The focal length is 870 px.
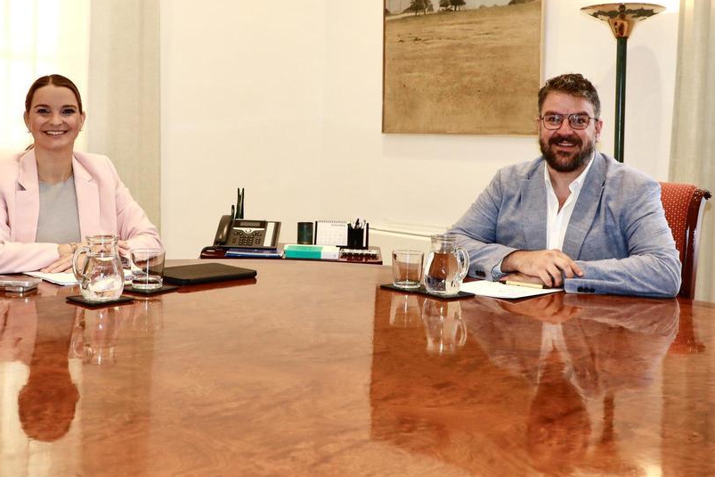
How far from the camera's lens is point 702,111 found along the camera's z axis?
13.1ft

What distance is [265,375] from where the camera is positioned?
1.38 m

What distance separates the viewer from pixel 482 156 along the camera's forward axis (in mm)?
4934

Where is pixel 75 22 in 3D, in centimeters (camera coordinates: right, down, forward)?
(-146, -112, 440)

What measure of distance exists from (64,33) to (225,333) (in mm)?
3207

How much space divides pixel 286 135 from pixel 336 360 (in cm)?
429

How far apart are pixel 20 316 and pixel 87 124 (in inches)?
115

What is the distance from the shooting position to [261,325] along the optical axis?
5.80ft

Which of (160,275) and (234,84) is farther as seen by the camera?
(234,84)

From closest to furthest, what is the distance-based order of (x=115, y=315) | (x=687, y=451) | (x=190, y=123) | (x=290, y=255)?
1. (x=687, y=451)
2. (x=115, y=315)
3. (x=290, y=255)
4. (x=190, y=123)

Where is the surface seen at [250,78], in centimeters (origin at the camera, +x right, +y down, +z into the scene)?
(-67, -101, 542)

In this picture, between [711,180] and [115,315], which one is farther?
[711,180]

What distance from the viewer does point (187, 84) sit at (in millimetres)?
5086

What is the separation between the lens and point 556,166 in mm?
2821

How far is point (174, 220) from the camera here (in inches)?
201

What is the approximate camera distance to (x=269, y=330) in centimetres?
173

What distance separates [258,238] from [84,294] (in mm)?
1171

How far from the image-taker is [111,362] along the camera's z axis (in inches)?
56.2

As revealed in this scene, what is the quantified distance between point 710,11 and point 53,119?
285 cm

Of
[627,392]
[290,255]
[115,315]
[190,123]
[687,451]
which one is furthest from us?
[190,123]

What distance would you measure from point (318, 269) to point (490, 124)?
8.23 ft

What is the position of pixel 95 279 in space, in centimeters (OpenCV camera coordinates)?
(-59, 9, 192)
